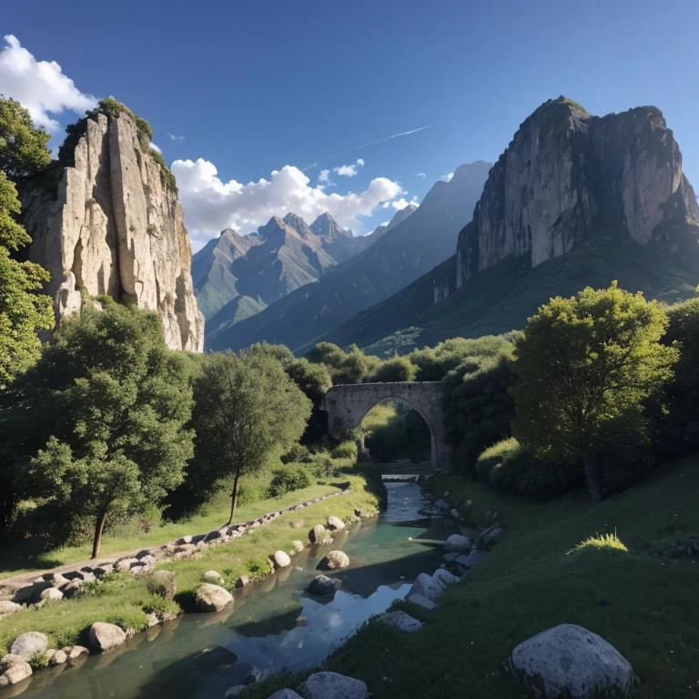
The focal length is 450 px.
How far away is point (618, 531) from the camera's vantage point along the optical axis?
14.6 m

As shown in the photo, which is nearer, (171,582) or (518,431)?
(171,582)

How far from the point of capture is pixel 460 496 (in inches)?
1252

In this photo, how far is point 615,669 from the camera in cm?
607

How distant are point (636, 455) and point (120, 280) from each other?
136 feet

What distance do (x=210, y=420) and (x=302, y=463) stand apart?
16.3 m

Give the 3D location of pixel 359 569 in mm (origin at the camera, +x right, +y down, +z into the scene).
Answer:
(460, 9669, 19656)

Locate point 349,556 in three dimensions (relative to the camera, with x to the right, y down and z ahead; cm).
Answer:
(2, 1002, 2162)

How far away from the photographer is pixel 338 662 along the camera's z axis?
8812mm

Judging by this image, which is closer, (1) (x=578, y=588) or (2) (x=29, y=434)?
(1) (x=578, y=588)

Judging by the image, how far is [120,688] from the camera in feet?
34.6

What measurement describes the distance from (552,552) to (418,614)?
611cm

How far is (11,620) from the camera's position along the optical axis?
12406 mm

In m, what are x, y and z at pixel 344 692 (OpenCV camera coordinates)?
(-0.08, 5.56, 7.25)

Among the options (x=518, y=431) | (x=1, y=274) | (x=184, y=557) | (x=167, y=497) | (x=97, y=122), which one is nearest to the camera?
(x=1, y=274)

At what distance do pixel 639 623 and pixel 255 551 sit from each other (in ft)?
52.4

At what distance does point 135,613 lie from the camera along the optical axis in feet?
45.4

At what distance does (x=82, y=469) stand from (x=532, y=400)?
738 inches

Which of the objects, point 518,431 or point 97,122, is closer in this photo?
point 518,431

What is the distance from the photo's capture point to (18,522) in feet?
62.2

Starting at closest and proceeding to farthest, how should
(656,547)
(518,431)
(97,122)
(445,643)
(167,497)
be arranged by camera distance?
(445,643)
(656,547)
(518,431)
(167,497)
(97,122)

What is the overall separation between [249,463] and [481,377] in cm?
2106

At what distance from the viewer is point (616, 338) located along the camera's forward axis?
1902 centimetres
